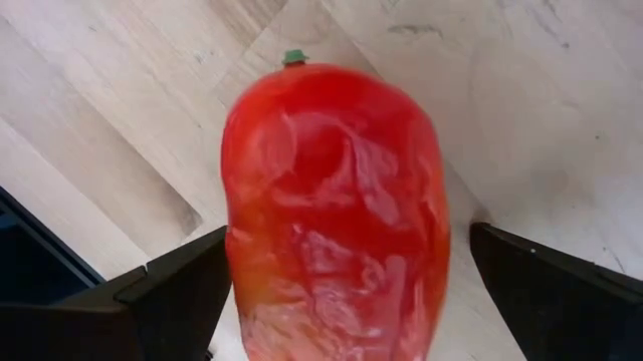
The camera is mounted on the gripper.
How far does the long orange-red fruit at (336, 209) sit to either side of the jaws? left: 0.7 centimeters
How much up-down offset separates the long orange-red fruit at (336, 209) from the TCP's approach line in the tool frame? up: 2.5 centimeters
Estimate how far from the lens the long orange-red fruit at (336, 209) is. roughly 7.1 centimeters
